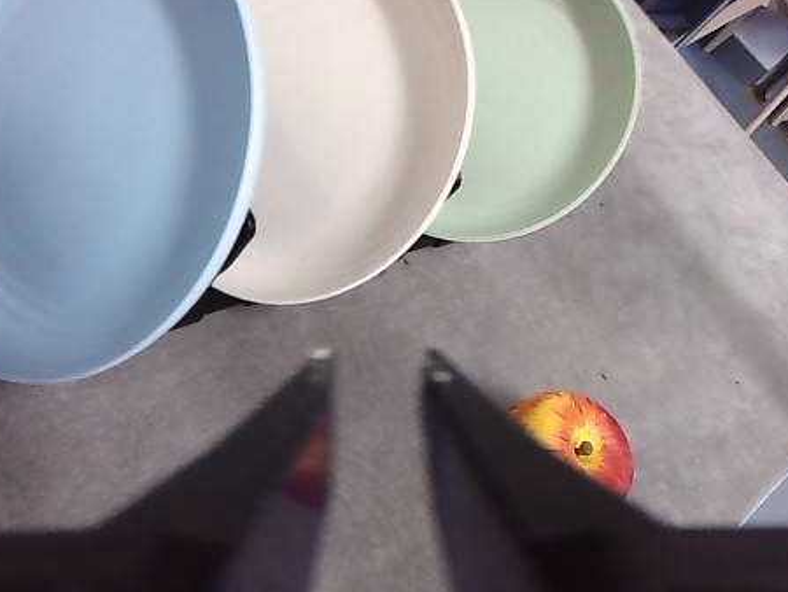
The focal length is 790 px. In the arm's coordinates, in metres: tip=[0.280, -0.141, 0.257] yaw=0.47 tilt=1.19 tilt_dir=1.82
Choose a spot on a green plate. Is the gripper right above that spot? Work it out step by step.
Green plate: pixel (550, 32)
Spot straight below the gripper: below the image
Offset right in the image: about 0.186 m
Offset up in the image: about 0.382 m
Image right, in the arm's axes = (cos(yaw), sin(yaw)) = (cos(0.47), sin(0.47)) = (0.892, 0.453)
Image up, in the arm's axes = (-sin(yaw), cos(yaw)) = (-0.453, 0.892)
Move = offset right * image right + offset up * image up = 0.186 * (0.892, 0.453) + 0.382 * (-0.453, 0.892) = (-0.007, 0.425) m
New position = tip + move = (0.280, -0.141) + (-0.007, 0.425) = (0.273, 0.284) m
Length of the move = sqrt((-0.007)^2 + 0.425^2) = 0.425 m
Lined up (within 0.02 m)? 0.425 >= 0.02, so no
